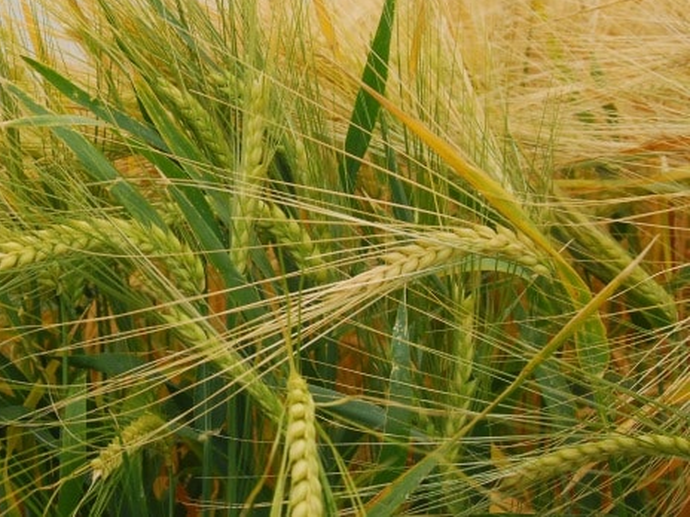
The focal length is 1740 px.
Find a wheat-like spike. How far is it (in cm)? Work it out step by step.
Pixel: (249, 170)
Endpoints: (241, 272), (258, 72)
Span in the image = √((258 − 241)² + (272 − 72)²) = 201 px
True span ≈ 9.0 cm
Depth = focal length × true span / span in the image = 1740 × 9.0 / 201 = 77.9 cm
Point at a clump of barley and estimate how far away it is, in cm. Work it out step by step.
Pixel: (452, 251)
Endpoints: (347, 281), (530, 244)
Span in the image = √((530 − 347)² + (281 − 244)²) = 187 px
True span ≈ 7.6 cm
Depth = focal length × true span / span in the image = 1740 × 7.6 / 187 = 70.7 cm
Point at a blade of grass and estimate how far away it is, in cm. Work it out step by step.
Pixel: (525, 226)
Endpoints: (373, 92), (605, 369)
Span in the image = √((605 − 373)² + (369 − 92)²) = 361 px
True span ≈ 15.0 cm
Depth = focal length × true span / span in the image = 1740 × 15.0 / 361 = 72.3 cm
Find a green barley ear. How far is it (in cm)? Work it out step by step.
Pixel: (127, 444)
Endpoints: (91, 476), (159, 416)
Span in the image = √((159 − 91)² + (476 − 416)²) = 91 px
True span ≈ 4.0 cm
Depth = focal length × true span / span in the image = 1740 × 4.0 / 91 = 76.5 cm
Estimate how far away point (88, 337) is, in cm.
88.0
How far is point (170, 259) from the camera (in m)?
0.753
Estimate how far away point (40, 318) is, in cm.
85.3
